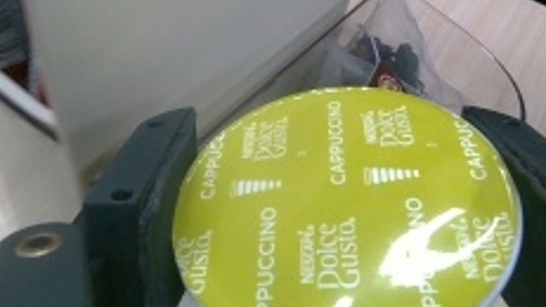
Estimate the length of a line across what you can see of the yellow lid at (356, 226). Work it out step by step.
Real span ≈ 5.0 cm
Endpoints: (176, 226), (518, 226)
Span in the image = 518 - 176 = 342 px
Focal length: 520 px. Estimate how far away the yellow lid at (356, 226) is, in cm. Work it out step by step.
Depth = focal length × real span / span in the image = 520 × 5.0 / 342 = 7.6 cm
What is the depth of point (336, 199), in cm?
7.8
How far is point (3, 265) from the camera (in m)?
0.063
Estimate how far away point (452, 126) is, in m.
0.085
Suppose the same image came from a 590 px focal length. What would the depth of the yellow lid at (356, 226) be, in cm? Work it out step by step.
Depth = focal length × real span / span in the image = 590 × 5.0 / 342 = 8.6 cm
